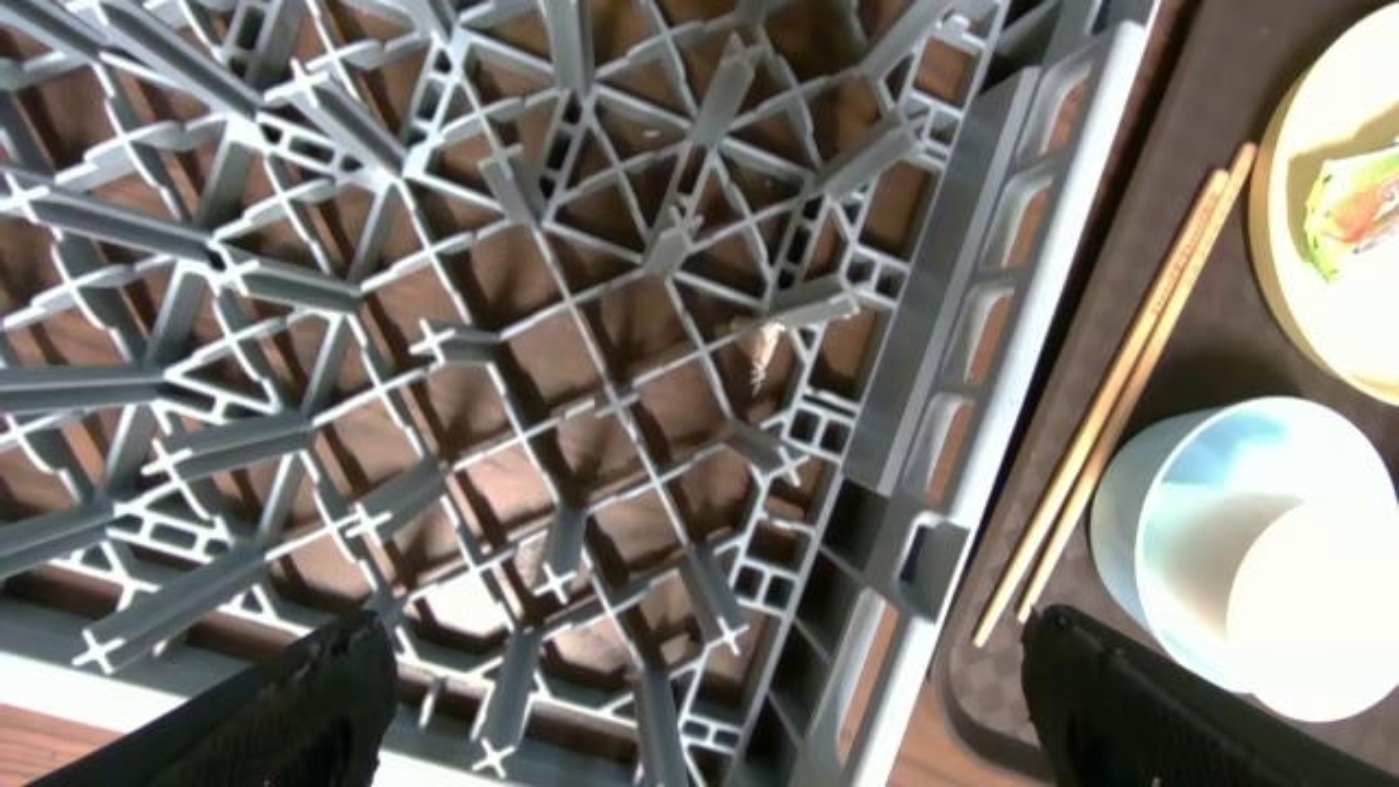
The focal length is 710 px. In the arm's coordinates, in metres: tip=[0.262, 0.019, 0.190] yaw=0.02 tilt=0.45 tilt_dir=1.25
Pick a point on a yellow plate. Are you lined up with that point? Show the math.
Yellow plate: at (1338, 112)
Going straight down, the gripper lands at: (624, 461)
Gap right in the image ≈ 0.318 m
Gap up in the image ≈ 0.157 m
Image right, in the arm's axes = (cos(yaw), sin(yaw)) = (cos(0.02), sin(0.02)) = (1.000, 0.020)
Image up, in the arm's axes = (-sin(yaw), cos(yaw)) = (-0.020, 1.000)
Move = gap right × image right + gap up × image up = 0.318 × (1.000, 0.020) + 0.157 × (-0.020, 1.000) = (0.315, 0.163) m
Goal = tip + move = (0.262, 0.019) + (0.315, 0.163) = (0.577, 0.182) m
Distance to move = √(0.315² + 0.163²) = 0.355 m
Lined up (within 0.02 m)? 0.355 ≥ 0.02, so no
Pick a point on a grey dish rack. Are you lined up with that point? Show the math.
Grey dish rack: at (906, 438)
Going straight down, the gripper lands at: (624, 461)
Gap right in the image ≈ 0.098 m
Gap up in the image ≈ 0.014 m
Image right, in the arm's axes = (cos(yaw), sin(yaw)) = (cos(0.02), sin(0.02)) = (1.000, 0.020)
Image up, in the arm's axes = (-sin(yaw), cos(yaw)) = (-0.020, 1.000)
Move = gap right × image right + gap up × image up = 0.098 × (1.000, 0.020) + 0.014 × (-0.020, 1.000) = (0.098, 0.016) m
Goal = tip + move = (0.262, 0.019) + (0.098, 0.016) = (0.360, 0.035) m
Distance to move = √(0.098² + 0.016²) = 0.099 m
Lined up (within 0.02 m)? 0.099 ≥ 0.02, so no
